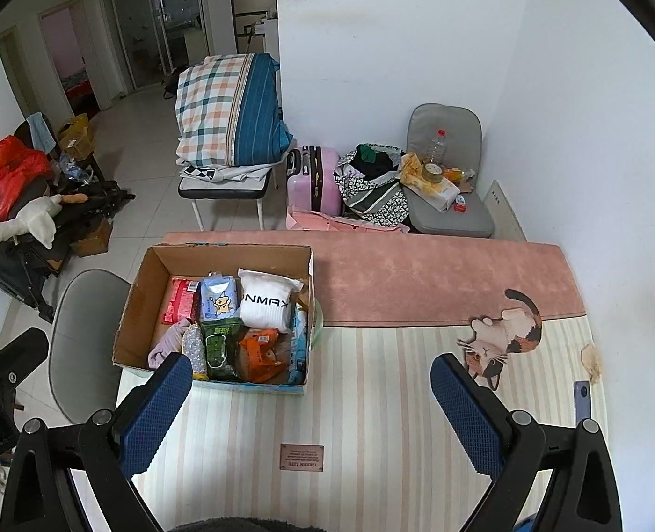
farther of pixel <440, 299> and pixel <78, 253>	pixel <78, 253>
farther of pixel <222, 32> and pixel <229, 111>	pixel <222, 32>
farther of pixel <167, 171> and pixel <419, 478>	pixel <167, 171>
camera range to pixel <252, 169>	112 cm
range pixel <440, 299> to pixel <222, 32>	369 cm
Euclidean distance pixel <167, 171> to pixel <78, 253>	87 cm
